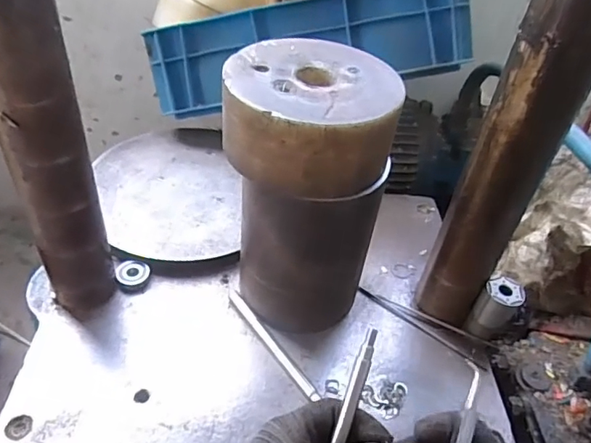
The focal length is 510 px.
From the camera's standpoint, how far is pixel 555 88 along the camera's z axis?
0.370 metres

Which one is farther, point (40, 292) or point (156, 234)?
point (156, 234)

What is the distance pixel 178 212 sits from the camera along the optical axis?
62.2 centimetres

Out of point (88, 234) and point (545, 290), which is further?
point (545, 290)

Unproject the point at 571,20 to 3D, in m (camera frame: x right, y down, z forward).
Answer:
(0.186, -0.135, 0.340)

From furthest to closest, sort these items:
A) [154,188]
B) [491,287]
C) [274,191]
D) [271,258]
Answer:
[154,188] > [491,287] > [271,258] > [274,191]

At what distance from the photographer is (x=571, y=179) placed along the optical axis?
0.725 metres

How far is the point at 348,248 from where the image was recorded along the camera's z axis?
469 millimetres

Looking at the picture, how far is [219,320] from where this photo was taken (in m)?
0.538

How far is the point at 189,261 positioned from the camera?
56.9 centimetres

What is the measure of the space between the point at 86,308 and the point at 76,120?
8.39 inches

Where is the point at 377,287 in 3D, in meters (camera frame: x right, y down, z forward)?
(0.095, 0.077, 0.585)

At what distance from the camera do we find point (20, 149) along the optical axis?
0.391m

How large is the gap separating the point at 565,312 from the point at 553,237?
111mm

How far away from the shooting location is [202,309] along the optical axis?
0.546 metres

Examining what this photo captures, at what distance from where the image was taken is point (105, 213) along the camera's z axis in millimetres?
602

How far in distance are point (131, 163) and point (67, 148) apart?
26.4cm

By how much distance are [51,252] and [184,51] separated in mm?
339

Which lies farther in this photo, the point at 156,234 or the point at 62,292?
the point at 156,234

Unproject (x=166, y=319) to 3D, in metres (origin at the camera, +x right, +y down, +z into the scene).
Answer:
(-0.136, 0.104, 0.533)

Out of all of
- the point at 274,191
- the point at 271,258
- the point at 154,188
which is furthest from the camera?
the point at 154,188

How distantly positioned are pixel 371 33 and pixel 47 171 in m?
0.440

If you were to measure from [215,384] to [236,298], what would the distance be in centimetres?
9.8
